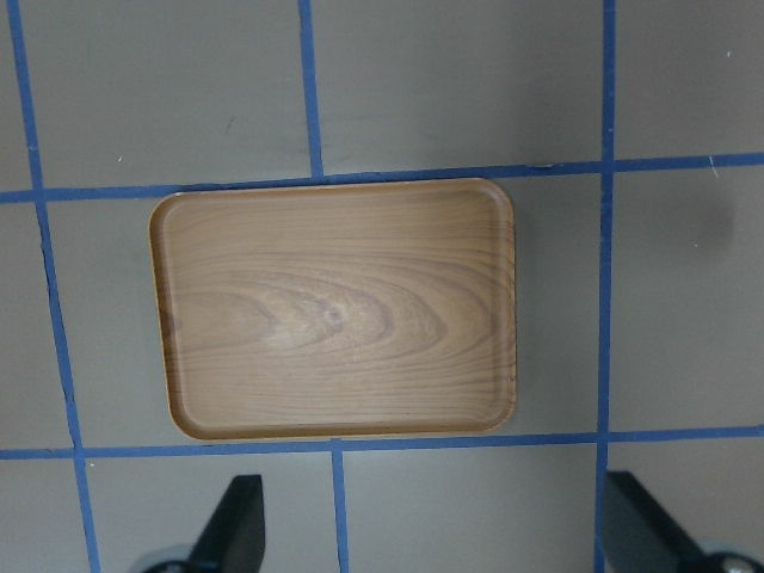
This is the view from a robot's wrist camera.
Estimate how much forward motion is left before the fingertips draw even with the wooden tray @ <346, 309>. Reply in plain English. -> To be level with the wooden tray @ <346, 309>, the gripper must still advance 32.7 cm.
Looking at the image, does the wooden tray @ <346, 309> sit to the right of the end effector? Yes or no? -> No
